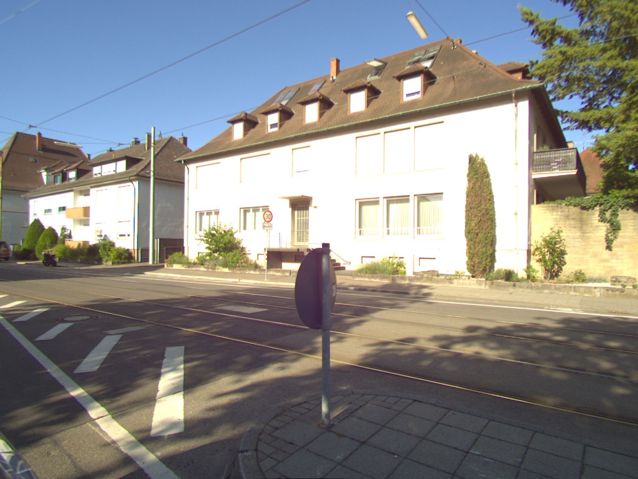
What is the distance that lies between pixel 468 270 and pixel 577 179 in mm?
6380

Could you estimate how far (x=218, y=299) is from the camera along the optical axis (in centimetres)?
1063

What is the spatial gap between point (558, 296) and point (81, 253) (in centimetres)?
3650

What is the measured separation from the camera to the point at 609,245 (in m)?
14.9

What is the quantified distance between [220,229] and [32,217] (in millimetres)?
33821

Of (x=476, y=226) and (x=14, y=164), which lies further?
(x=14, y=164)

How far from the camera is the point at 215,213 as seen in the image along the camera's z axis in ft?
89.6

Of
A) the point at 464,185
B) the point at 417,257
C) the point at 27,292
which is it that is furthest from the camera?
the point at 417,257

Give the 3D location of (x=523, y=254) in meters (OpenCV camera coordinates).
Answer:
(8.01, 0.56, 15.85)

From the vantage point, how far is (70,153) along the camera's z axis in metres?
60.8

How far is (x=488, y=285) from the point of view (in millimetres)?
14692

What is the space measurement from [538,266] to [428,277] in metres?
4.48

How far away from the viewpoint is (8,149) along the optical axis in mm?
54264

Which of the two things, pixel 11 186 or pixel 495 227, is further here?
pixel 11 186

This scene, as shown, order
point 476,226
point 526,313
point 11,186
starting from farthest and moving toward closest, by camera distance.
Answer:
point 11,186
point 476,226
point 526,313

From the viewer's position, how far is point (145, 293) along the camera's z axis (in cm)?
1152

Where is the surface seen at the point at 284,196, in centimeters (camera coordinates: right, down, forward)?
(-188, -230, 2173)

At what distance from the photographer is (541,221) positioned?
16305 mm

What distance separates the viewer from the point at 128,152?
139ft

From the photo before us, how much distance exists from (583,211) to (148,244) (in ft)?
99.1

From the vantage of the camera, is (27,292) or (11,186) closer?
(27,292)

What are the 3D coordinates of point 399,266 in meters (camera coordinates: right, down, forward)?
(3.63, 1.17, 18.17)

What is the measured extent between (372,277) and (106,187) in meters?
28.7
